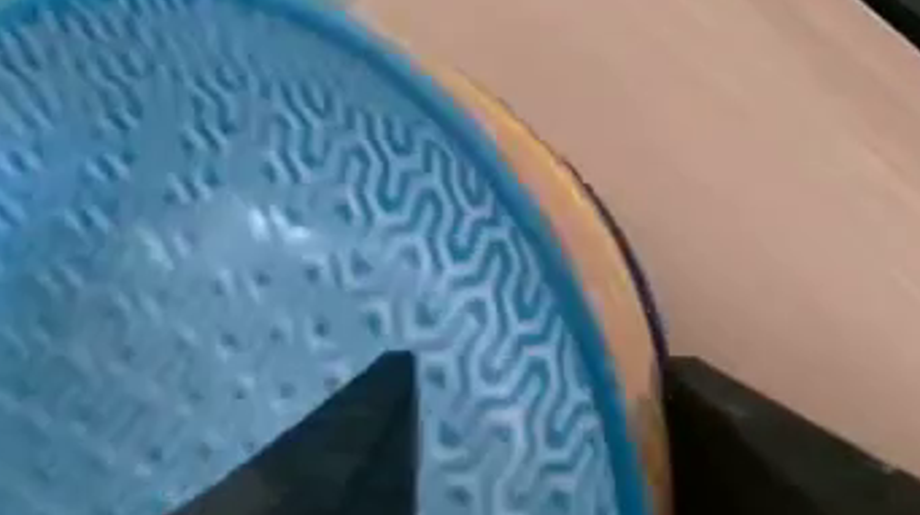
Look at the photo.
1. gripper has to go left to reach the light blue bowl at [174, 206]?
Yes
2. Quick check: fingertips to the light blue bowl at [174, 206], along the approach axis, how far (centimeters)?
1.8cm
